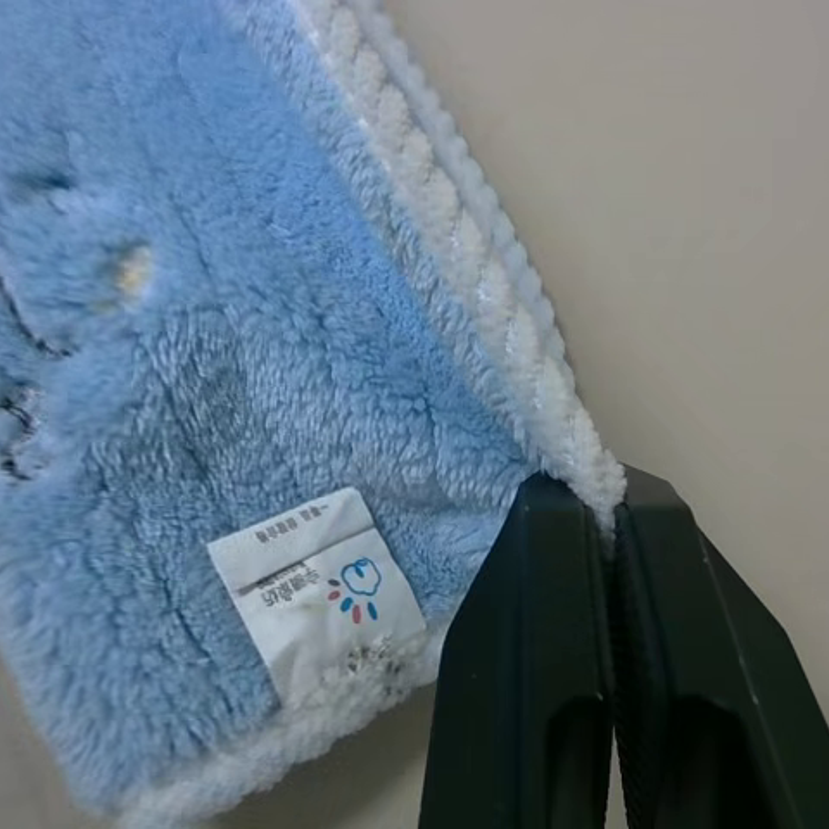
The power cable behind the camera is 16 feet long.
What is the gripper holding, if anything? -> It is holding the corner of a fuzzy blue cloth by its white trim.
Find the distance between the small white printed tag @ 316,600 and the camera. (in inches) Tell me briefly. -> 3.7 inches or so.
Quick check: width of the small white printed tag @ 316,600, in inches? Answer in a sentence. -> That'd be about 0.8 inches.
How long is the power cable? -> The power cable is 16 feet long.
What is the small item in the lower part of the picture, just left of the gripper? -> It is a white fabric tag with printed text and a small colourful logo.
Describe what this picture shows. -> A black gripper pinches the corner of a fluffy blue cloth with white edging and a small printed tag, over a plain beige surface.
